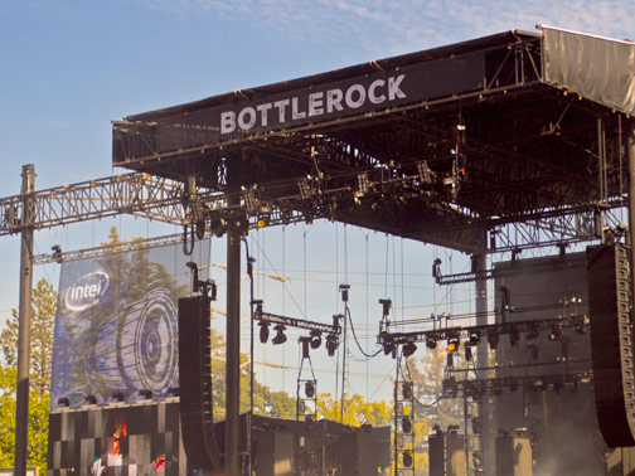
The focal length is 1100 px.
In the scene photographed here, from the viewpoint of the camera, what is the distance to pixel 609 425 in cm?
1951

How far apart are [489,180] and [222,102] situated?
8.14 meters

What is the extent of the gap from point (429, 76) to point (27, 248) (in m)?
15.6

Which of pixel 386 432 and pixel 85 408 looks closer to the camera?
pixel 85 408

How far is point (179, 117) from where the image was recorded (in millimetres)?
25458

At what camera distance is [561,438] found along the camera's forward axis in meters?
34.2

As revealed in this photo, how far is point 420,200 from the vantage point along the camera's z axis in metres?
24.4

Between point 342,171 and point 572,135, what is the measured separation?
18.2ft

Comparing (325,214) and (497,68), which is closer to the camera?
(497,68)

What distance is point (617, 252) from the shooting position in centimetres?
1975

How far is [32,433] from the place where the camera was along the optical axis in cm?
4991

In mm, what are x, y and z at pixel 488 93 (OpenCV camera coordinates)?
(3243, -2741, 20973)

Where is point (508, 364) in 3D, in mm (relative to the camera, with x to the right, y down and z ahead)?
(6281, 4168, 36348)

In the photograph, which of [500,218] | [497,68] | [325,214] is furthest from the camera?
[500,218]

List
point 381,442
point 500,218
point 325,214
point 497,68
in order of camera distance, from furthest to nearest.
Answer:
point 381,442
point 500,218
point 325,214
point 497,68

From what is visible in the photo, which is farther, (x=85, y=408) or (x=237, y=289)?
(x=85, y=408)

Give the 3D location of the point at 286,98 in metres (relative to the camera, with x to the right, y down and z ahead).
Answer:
(-0.67, -3.01, 23.76)

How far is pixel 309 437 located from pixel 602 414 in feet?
48.8

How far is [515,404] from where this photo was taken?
119ft

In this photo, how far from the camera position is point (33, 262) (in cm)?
3309

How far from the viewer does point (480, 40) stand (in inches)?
827

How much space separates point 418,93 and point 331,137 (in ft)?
13.5

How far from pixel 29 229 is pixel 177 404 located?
22.5 ft
